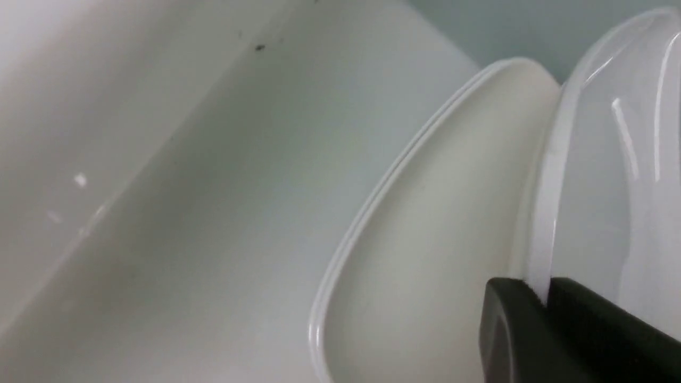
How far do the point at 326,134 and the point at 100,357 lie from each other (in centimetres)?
14.7

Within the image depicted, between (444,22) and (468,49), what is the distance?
2.2 centimetres

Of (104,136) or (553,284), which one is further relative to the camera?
(104,136)

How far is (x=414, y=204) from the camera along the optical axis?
24.1cm

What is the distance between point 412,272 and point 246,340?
0.084 metres

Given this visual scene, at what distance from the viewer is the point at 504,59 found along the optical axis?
0.289 meters

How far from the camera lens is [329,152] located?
0.256m

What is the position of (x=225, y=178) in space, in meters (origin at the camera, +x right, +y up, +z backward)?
(-0.056, 0.009, -0.229)

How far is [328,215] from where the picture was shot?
0.806 feet

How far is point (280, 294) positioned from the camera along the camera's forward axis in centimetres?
22.7

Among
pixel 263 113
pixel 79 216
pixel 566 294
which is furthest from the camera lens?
pixel 263 113

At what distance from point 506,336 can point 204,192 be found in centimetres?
16.3

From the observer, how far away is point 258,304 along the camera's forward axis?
22.1 cm

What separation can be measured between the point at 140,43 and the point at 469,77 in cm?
18.4

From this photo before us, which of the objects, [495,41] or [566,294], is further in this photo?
[495,41]

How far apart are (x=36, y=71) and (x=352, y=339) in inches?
7.01

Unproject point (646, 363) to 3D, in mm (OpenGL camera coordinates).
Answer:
(53, -29, -85)

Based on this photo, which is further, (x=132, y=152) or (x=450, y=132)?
(x=450, y=132)

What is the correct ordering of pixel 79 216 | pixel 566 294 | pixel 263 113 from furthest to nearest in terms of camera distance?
pixel 263 113
pixel 79 216
pixel 566 294

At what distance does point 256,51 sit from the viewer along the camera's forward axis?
0.252 m

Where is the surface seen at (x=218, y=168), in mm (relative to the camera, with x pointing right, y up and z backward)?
(-59, 14, -228)

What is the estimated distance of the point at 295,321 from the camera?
0.227 metres

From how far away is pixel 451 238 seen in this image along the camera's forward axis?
0.811 ft
